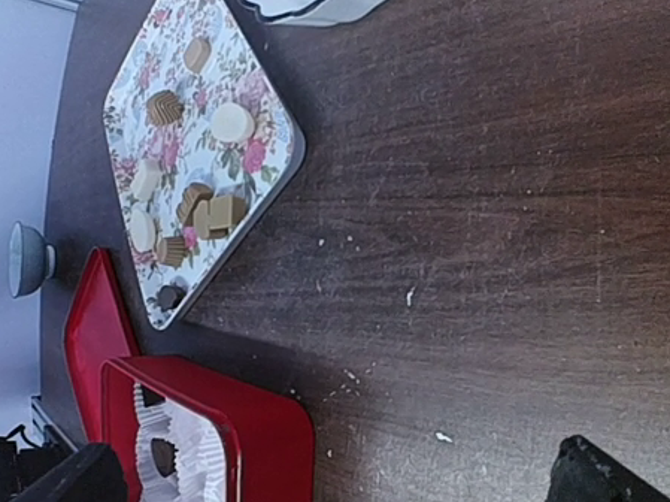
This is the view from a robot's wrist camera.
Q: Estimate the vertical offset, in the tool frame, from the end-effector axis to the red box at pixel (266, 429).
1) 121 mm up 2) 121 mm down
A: 2
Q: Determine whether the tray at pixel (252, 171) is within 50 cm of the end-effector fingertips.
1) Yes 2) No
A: 1
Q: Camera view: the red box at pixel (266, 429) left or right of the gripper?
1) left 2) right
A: 1
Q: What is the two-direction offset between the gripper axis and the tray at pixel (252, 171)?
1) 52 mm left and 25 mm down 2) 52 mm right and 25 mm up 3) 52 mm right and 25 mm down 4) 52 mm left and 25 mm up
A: 1
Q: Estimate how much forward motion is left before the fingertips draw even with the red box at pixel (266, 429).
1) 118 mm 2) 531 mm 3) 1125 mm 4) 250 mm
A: 1
